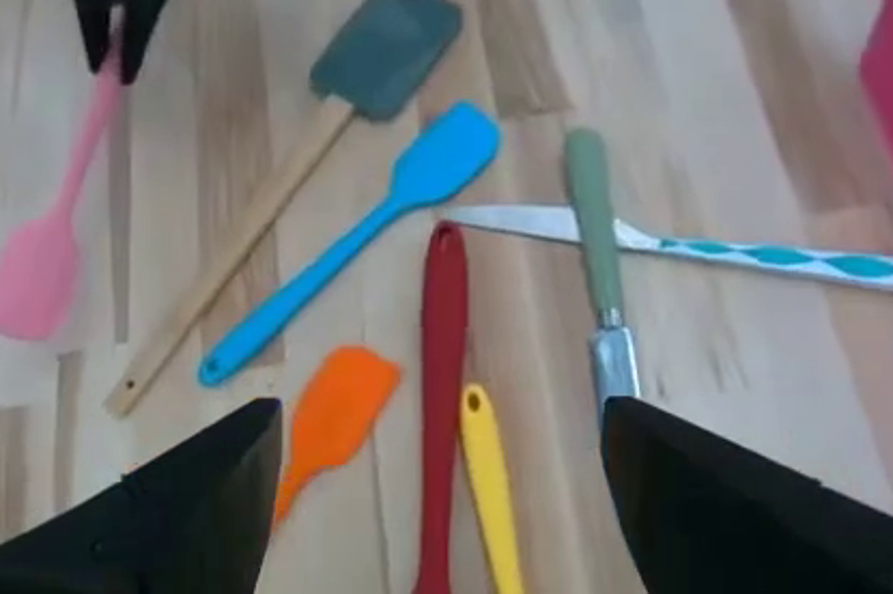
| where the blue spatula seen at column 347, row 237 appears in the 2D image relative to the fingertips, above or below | Above. |
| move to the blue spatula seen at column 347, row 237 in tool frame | Left 2.8 centimetres / down 4.2 centimetres / forward 26.5 centimetres. |
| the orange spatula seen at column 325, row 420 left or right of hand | Left. |
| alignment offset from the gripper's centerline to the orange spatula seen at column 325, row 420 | Left 3.7 centimetres / down 12.1 centimetres. |
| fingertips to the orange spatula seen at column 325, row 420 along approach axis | 20.9 centimetres. |
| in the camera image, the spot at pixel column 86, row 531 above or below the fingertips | Below. |
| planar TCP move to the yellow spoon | Right 4.6 centimetres / down 14.7 centimetres. |
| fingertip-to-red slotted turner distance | 22.0 centimetres. |
